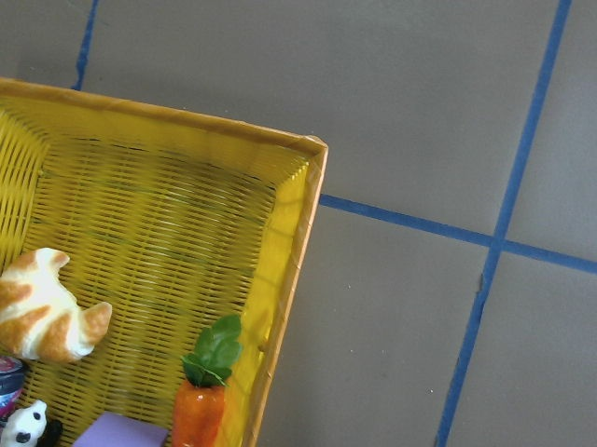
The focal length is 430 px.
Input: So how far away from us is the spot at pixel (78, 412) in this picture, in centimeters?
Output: Roughly 39.0 cm from the viewpoint.
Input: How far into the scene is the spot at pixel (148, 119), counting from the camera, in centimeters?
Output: I'd estimate 32.8 cm.
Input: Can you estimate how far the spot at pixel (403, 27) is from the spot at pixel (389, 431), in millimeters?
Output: Roughly 357 mm.
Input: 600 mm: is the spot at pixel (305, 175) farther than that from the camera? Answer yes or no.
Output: no
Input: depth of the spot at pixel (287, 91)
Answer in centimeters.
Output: The spot at pixel (287, 91) sits about 38.4 cm away.
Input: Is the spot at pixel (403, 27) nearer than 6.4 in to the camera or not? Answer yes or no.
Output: no
